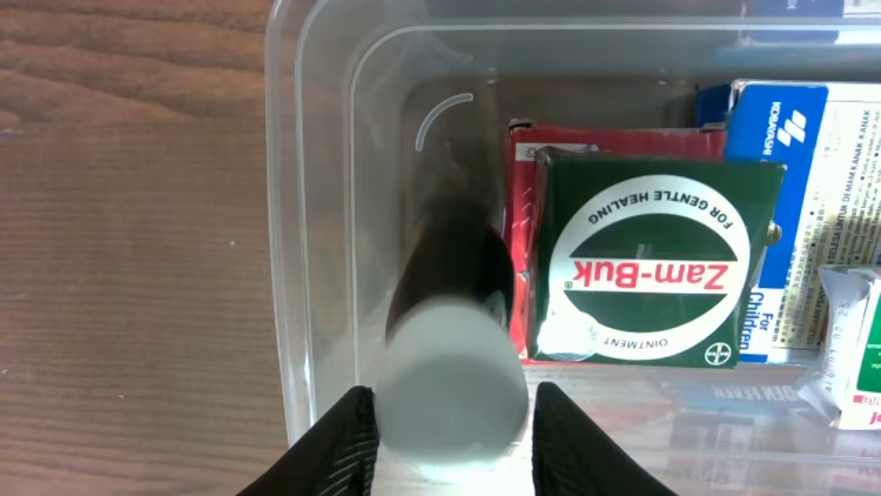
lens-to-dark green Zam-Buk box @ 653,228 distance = 11.9 centimeters
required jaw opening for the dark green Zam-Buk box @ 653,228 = 6.1 centimeters
